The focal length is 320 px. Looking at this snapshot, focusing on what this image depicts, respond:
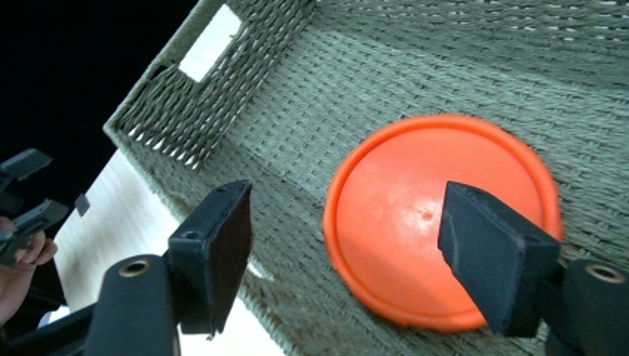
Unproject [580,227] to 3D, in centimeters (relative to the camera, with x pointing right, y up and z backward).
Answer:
(15.9, -3.0, -19.0)

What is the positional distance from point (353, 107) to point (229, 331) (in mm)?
236

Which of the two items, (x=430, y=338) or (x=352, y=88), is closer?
(x=430, y=338)

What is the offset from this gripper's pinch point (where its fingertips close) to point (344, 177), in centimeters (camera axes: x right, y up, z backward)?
(1.6, 0.7, -14.7)

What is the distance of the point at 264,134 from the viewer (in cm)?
35.6

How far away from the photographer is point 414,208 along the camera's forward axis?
228mm

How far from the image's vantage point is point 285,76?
37.5cm

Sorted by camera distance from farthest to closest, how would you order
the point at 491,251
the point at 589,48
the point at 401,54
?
the point at 401,54 > the point at 589,48 > the point at 491,251

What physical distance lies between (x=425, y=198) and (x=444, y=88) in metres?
0.10

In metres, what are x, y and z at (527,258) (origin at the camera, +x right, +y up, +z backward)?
(0.044, -0.017, -0.067)

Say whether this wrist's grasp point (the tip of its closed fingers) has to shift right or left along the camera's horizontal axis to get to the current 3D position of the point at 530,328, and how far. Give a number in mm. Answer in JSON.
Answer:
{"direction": "right", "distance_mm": 39}

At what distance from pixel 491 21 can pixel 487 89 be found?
0.181ft

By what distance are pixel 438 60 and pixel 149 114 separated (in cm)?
27.7

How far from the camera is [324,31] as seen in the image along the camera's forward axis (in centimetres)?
37.0

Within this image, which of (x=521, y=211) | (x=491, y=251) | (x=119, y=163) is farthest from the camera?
(x=119, y=163)

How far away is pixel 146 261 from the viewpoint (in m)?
0.07

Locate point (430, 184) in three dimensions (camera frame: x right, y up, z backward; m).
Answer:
(0.083, -0.005, -0.229)

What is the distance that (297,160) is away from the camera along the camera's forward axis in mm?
318

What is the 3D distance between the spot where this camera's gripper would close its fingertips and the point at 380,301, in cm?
12.9

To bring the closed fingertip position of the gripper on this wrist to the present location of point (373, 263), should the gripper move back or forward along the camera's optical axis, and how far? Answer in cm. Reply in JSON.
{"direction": "forward", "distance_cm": 11.4}

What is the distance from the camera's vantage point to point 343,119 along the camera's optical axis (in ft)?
1.02

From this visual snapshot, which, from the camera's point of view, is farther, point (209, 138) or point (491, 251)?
point (209, 138)

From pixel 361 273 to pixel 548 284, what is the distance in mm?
168

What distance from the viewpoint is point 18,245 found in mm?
328

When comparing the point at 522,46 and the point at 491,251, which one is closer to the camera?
the point at 491,251

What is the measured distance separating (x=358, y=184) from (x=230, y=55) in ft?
0.68

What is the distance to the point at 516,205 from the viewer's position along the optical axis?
197 millimetres
